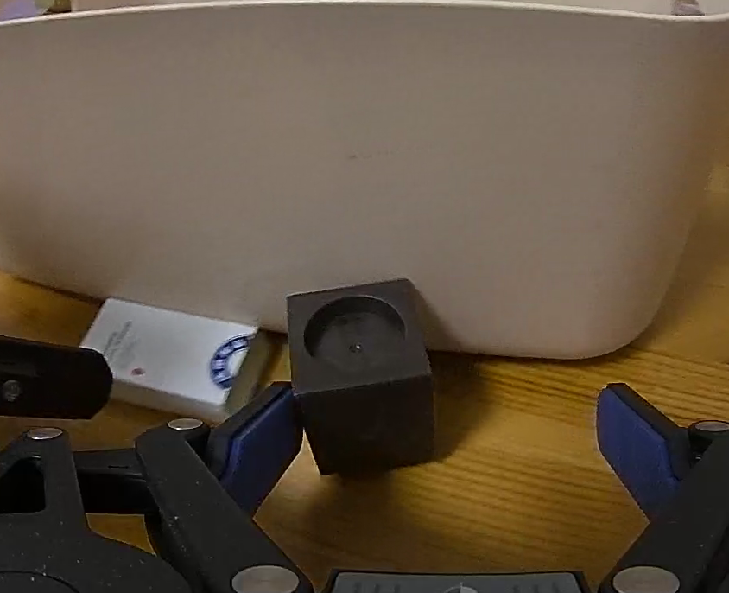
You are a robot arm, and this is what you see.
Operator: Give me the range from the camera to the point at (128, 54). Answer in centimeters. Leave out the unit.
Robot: 12.9
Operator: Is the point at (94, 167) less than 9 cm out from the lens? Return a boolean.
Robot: False
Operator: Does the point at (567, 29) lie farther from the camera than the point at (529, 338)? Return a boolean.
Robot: False
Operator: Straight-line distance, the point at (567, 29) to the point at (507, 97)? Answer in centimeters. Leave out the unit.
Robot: 1.9
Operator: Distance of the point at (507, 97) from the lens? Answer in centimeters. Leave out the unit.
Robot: 11.7
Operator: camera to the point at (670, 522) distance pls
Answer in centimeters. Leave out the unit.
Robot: 6.6
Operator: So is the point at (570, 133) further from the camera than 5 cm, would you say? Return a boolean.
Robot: True
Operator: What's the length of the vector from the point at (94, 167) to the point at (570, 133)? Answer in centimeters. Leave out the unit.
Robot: 12.1
